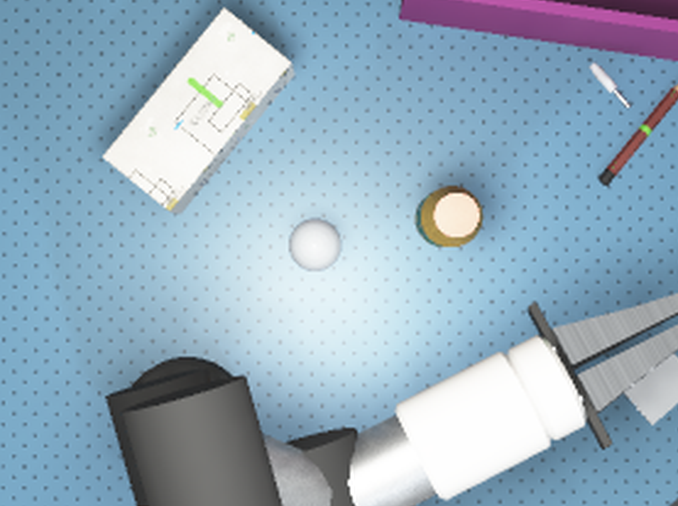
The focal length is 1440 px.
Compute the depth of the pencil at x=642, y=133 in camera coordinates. 108.7 cm
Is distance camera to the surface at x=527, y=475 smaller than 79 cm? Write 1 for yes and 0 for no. 0
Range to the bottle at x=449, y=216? 96.2 cm
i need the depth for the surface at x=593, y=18 97.6 cm
